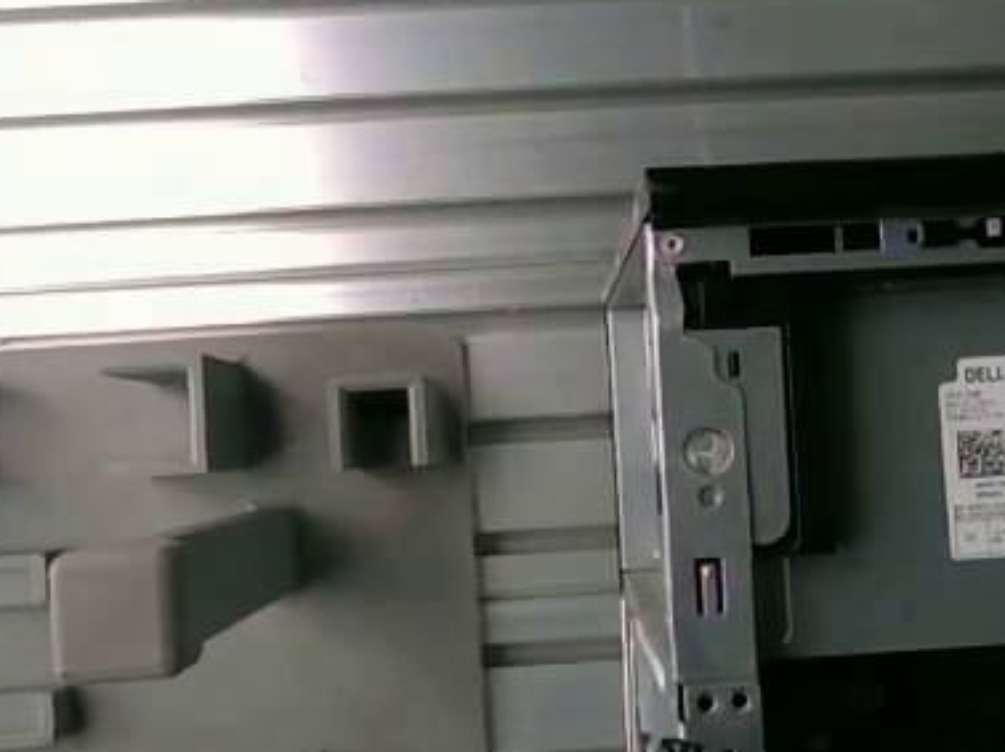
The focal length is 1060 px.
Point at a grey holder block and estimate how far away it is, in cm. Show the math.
Location: (136, 607)
Edges: (162, 536), (190, 666)
Size in pixels = √((190 − 162)² + (666 − 536)²) = 133 px
Real size ≈ 3.0 cm
Distance = focal length × real size / size in pixels = 1060 × 3.0 / 133 = 23.9 cm
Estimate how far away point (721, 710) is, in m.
0.206
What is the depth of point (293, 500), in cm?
37.0
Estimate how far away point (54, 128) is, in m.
0.378
